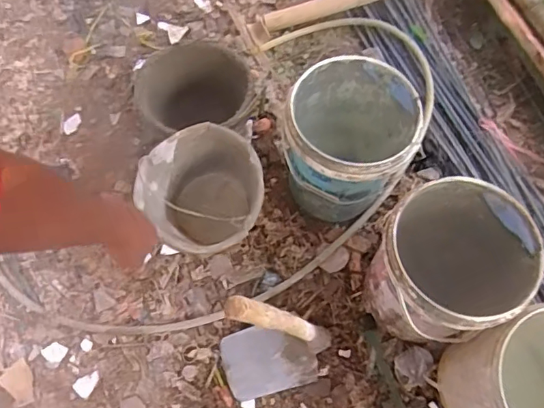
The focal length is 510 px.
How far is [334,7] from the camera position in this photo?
166.5 cm

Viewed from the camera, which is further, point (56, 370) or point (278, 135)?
point (278, 135)

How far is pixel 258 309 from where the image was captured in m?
0.72

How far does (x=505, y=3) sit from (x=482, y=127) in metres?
0.39

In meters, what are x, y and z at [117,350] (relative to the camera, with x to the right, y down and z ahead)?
(-0.387, 0.366, 1.284)

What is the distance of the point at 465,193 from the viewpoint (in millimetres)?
1135

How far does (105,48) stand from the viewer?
1638mm

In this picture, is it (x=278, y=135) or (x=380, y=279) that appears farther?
(x=278, y=135)

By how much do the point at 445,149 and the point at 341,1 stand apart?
59.2cm

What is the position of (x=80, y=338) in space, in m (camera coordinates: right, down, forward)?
(-0.481, 0.338, 1.291)

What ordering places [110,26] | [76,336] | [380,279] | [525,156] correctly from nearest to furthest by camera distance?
[380,279]
[76,336]
[525,156]
[110,26]

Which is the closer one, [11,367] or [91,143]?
[11,367]

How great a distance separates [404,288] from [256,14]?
3.738ft

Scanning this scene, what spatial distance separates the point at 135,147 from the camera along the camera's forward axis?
1507 millimetres

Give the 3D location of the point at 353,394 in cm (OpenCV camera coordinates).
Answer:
(19.7, 46.1, 124.7)

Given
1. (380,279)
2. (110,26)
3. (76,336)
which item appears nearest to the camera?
(380,279)

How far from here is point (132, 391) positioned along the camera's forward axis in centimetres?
124.9

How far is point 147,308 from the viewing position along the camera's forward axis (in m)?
1.32

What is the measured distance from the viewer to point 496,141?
145.3 cm

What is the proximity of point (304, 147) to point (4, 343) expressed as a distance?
0.89m

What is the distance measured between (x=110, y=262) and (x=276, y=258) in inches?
17.31

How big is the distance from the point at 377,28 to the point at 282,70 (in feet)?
1.08

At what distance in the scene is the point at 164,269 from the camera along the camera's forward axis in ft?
4.47
